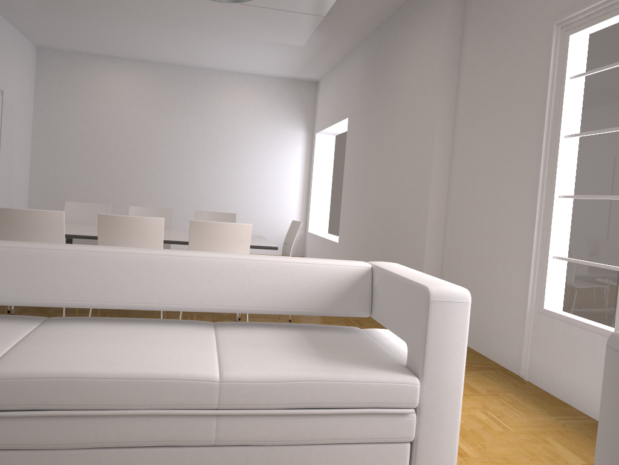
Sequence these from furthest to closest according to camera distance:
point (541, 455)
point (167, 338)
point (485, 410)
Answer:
point (485, 410) → point (541, 455) → point (167, 338)

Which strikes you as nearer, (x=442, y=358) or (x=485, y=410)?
(x=442, y=358)

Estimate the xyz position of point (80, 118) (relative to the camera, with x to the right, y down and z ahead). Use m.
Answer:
(-4.20, -1.87, 9.84)

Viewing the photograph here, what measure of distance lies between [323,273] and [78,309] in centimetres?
316

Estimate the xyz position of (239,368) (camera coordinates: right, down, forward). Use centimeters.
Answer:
(-25, 53, 193)

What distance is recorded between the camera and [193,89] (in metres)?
10.2

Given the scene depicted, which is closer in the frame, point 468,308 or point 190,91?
point 468,308

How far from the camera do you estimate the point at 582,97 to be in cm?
349

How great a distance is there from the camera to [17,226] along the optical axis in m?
3.82

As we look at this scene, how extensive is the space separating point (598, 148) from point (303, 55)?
6.22 meters

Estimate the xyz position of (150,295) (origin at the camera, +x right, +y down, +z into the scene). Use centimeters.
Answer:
(-71, 33, 240)

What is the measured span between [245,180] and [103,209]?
4.80m

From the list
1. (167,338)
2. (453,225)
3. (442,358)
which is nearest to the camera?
(442,358)

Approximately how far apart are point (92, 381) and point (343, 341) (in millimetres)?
1083

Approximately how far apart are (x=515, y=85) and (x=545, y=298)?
1657mm

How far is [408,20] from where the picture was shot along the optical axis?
6.01 m

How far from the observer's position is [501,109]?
4.34 meters

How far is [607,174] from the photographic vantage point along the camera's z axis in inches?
127

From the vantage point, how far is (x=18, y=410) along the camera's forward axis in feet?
5.73

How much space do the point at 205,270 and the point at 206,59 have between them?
789 cm

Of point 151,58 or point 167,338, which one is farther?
point 151,58

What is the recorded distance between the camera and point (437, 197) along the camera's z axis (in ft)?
16.9

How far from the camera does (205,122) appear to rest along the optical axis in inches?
405
